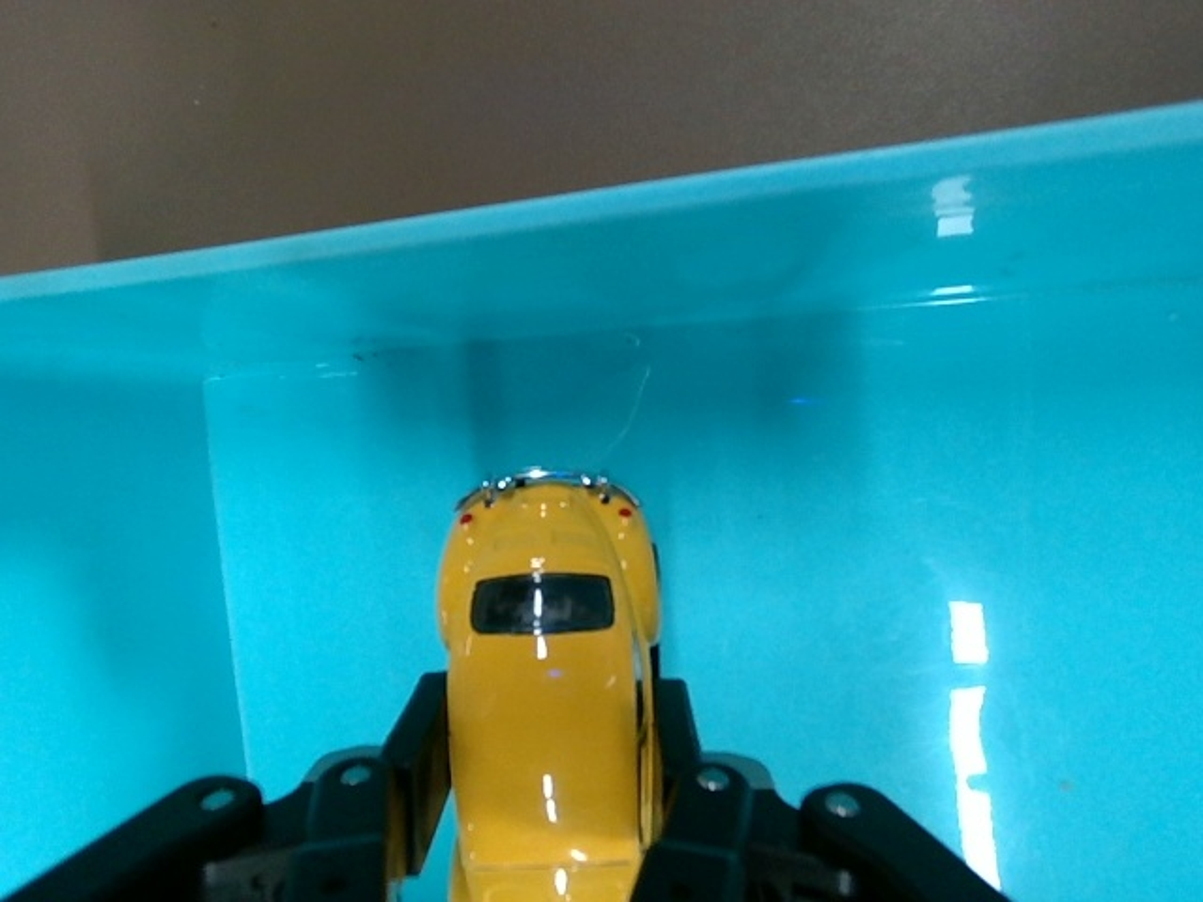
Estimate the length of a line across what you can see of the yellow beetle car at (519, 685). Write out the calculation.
Actual span ≈ 4.0 cm
Endpoints: (448, 686), (651, 684)
Span in pixels = √((651 − 448)² + (686 − 684)²) = 203 px
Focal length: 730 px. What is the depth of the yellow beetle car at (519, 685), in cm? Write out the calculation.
Distance from the camera = focal length × actual span ÷ span in pixels = 730 × 4.0 ÷ 203 = 14.4 cm
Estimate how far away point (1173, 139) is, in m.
0.080
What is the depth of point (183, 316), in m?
0.156
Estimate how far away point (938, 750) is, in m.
0.190
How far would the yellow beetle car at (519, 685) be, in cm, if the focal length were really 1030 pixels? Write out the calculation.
Distance from the camera = focal length × actual span ÷ span in pixels = 1030 × 4.0 ÷ 203 = 20.3 cm
